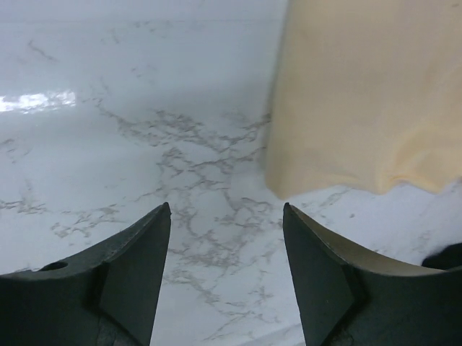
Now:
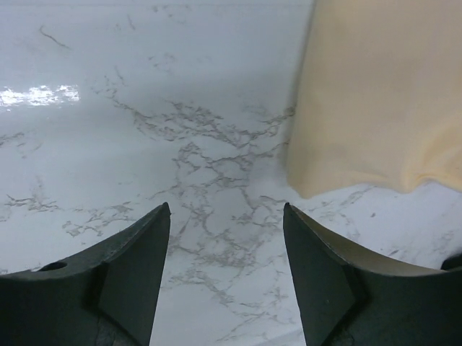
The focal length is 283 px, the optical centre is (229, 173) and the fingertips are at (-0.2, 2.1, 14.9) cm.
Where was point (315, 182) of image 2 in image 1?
[293, 185]
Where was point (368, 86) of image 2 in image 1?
[339, 93]
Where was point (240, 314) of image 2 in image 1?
[226, 313]
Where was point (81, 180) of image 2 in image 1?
[69, 183]
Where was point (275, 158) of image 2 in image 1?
[255, 162]
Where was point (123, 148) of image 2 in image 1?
[109, 153]
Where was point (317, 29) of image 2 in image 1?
[290, 42]
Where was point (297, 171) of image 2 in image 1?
[275, 174]
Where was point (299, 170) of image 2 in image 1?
[278, 173]
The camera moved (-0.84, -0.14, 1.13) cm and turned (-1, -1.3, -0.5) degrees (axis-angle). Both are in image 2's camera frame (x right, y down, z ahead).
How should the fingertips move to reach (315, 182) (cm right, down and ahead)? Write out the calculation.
Same point in image 1: (293, 185)
Lens distortion: small
With the camera's turn undone = (293, 185) rotated by (1, 1.3, 0.5) degrees = (300, 181)
Shift in x = 300 - 315 = -15 px
Pixels from centre = 300 - 229 = 71 px
Depth = (focal length * move right - pixels from centre * move ahead) / shift = (283 * (-0.84) - 71 * 1.13) / (-15) = (-237.72 - 80.23) / (-15) = -317.95 / (-15) = 21.2 cm
Right of the camera = (x - centre x) * depth / focal length = (315 - 229) * 21.2 / 283 = 6.4 cm
Down from the camera = (y - centre y) * depth / focal length = (182 - 173) * 21.2 / 283 = 0.7 cm
From the fingertips = (right, down, depth) - fingertips = (6.4, 0.7, 21.2) - (-0.2, 2.1, 14.9) = (6.6, -1.4, 6.3) cm
Between the fingers? no
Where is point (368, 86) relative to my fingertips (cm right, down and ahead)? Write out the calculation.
Same point in image 1: (339, 93)
Lens distortion: small
With the camera's turn undone = (339, 93) rotated by (1, 1.3, 0.5) degrees = (348, 88)
Shift in x = 348 - 368 = -20 px
Pixels from centre = 348 - 229 = 119 px
Depth = (focal length * move right - pixels from centre * move ahead) / shift = (283 * (-0.84) - 119 * 1.13) / (-20) = (-237.72 - 134.47) / (-20) = -372.19 / (-20) = 18.6 cm
Right of the camera = (x - centre x) * depth / focal length = (368 - 229) * 18.6 / 283 = 9.1 cm
Down from the camera = (y - centre y) * depth / focal length = (86 - 173) * 18.6 / 283 = -5.7 cm
From the fingertips = (right, down, depth) - fingertips = (9.1, -5.7, 18.6) - (-0.2, 2.1, 14.9) = (9.3, -7.8, 3.7) cm
Between the fingers? no
